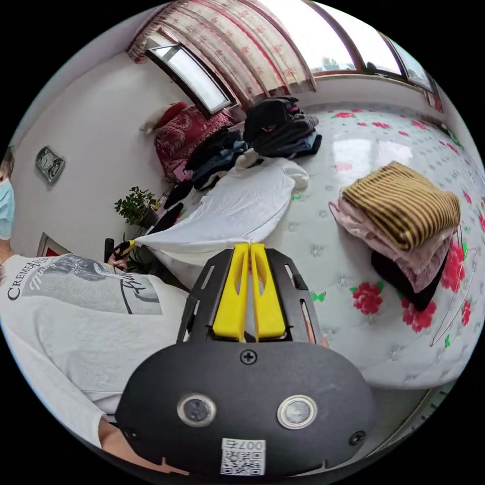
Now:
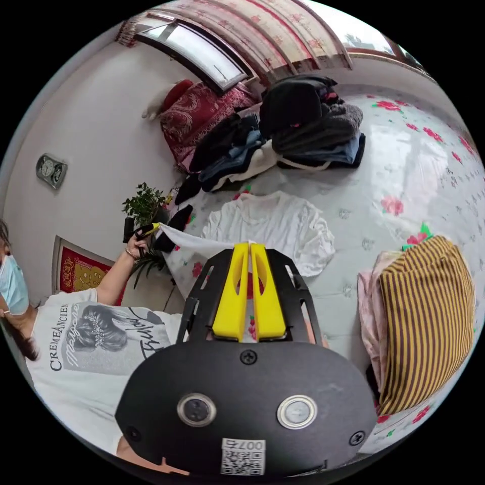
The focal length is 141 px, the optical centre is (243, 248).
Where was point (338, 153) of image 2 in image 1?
[300, 144]
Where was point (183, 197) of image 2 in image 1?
[171, 202]
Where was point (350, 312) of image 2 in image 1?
[332, 229]
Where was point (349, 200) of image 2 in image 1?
[311, 171]
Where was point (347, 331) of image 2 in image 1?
[335, 242]
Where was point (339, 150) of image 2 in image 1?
[300, 142]
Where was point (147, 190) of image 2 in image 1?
[139, 194]
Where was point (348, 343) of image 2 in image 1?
[341, 251]
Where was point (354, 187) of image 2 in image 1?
[314, 164]
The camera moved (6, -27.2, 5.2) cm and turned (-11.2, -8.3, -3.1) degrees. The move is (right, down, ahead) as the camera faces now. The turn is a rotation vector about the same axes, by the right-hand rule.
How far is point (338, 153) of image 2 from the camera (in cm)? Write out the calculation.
Same point in image 1: (300, 144)
Lens distortion: too large to triangulate
Depth by eye ≈ 36.1 cm
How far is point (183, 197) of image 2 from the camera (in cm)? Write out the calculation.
Same point in image 1: (171, 202)
Lens distortion: too large to triangulate
Depth by eye ≈ 115.2 cm
